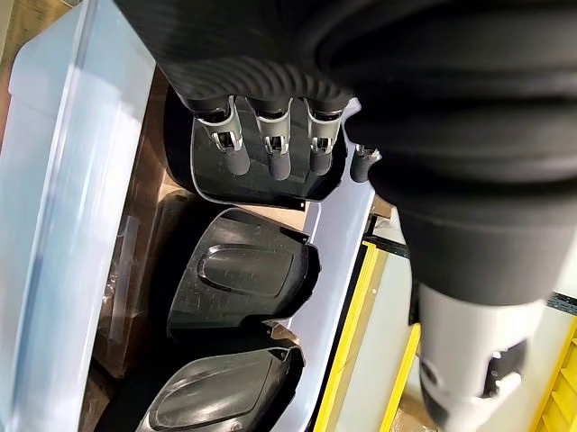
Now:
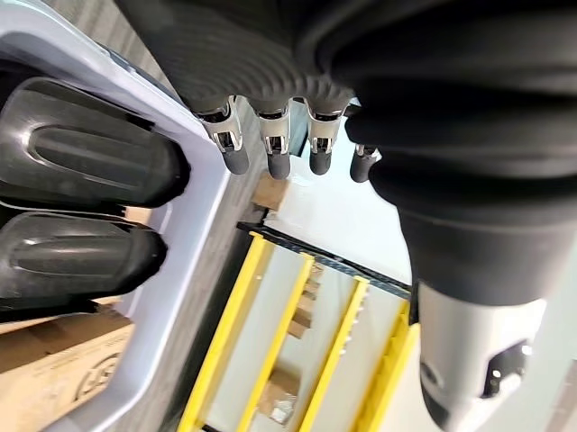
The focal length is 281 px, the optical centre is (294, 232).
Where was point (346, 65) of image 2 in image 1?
on the gripper
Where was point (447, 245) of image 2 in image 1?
on the gripper
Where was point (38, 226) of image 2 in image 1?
[225, 238]
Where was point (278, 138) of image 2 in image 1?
on the gripper
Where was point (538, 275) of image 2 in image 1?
on the gripper
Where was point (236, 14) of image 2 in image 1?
on the gripper
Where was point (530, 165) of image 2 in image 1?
on the gripper
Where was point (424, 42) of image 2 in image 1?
on the gripper
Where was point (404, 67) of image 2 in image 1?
on the gripper
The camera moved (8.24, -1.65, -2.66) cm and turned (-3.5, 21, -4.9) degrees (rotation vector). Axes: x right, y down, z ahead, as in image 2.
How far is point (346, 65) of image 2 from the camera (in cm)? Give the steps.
Match in image 1: it moves with the camera, so can't triangulate
Estimated depth ≈ 5.7 cm
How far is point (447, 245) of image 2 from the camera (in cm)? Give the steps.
Match in image 1: it moves with the camera, so can't triangulate
Estimated depth ≈ 5.5 cm
